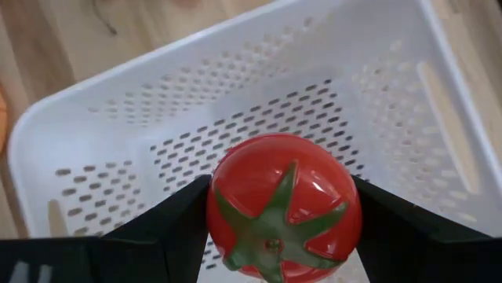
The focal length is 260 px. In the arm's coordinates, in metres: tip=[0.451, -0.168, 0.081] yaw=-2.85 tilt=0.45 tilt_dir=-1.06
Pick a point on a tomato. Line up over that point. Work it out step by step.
Tomato: pixel (285, 221)
Spot straight below the gripper: (280, 185)
Error right in the picture: about 0.002 m
Error up in the picture: about -0.008 m
Picture right, in the arm's axes = (cos(yaw), sin(yaw)) = (cos(-2.85), sin(-2.85)) = (-0.958, -0.287)
Picture up, in the arm's axes = (-sin(yaw), cos(yaw)) = (0.287, -0.958)
Move = error right * picture right + error up * picture up = 0.002 * (-0.958, -0.287) + (-0.008) * (0.287, -0.958) = (-0.004, 0.007) m
Target = tip + move = (0.451, -0.168) + (-0.004, 0.007) = (0.447, -0.161) m
Distance to move = sqrt((-0.004)^2 + 0.007^2) = 0.008 m
Lined up before moving (within 0.02 m)? 0.008 < 0.02, so yes
